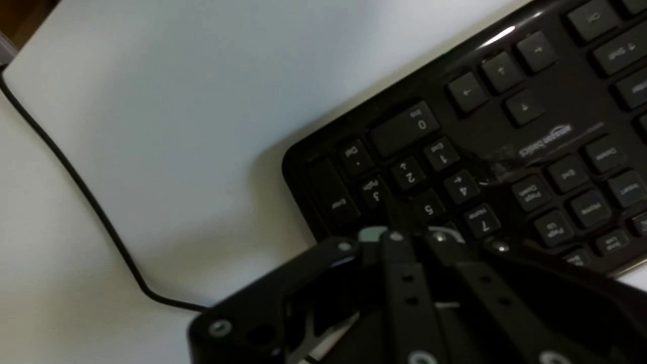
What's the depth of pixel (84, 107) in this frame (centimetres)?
approx. 22.7 cm
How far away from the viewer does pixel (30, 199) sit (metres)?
approx. 0.234 m
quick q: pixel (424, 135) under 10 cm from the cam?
no
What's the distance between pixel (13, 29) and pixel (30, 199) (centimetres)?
approx. 10.9 cm
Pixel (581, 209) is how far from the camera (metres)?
approx. 0.176 m
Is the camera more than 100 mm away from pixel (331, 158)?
yes
